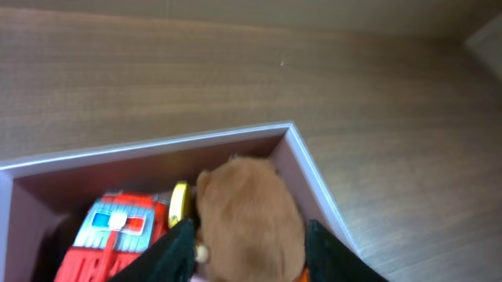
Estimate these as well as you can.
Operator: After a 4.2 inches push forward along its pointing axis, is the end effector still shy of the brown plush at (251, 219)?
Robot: no
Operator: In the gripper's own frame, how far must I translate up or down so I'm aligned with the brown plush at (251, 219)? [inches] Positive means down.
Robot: 2.0
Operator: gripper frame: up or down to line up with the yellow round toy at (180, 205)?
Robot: down
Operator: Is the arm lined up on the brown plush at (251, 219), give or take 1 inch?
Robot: no
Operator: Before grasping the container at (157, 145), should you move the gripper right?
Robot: no
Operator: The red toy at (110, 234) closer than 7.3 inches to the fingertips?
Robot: yes
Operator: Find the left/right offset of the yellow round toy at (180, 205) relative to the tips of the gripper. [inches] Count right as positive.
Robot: -2.1
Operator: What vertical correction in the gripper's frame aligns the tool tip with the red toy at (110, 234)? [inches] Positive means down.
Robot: 1.8
